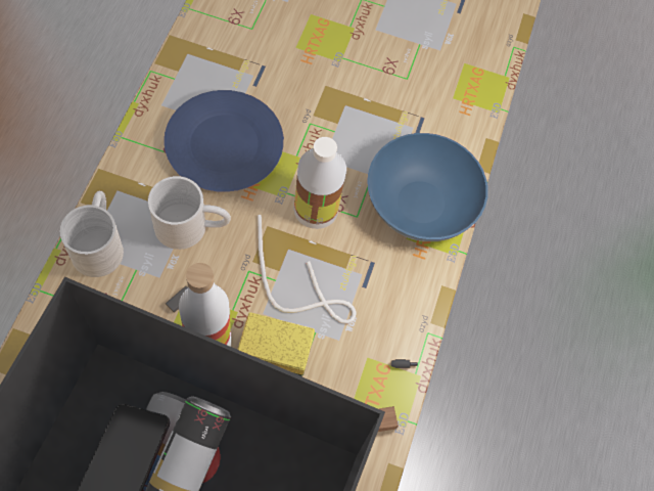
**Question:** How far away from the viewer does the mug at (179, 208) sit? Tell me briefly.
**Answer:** 1222 mm, roughly.

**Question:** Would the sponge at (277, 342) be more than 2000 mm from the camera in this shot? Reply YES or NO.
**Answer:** NO

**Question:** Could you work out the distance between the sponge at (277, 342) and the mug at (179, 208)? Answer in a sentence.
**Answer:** The distance is about 254 mm.

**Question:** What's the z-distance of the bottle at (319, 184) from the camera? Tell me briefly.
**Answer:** Close to 1119 mm.

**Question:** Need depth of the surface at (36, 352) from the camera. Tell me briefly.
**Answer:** 929 mm, roughly.

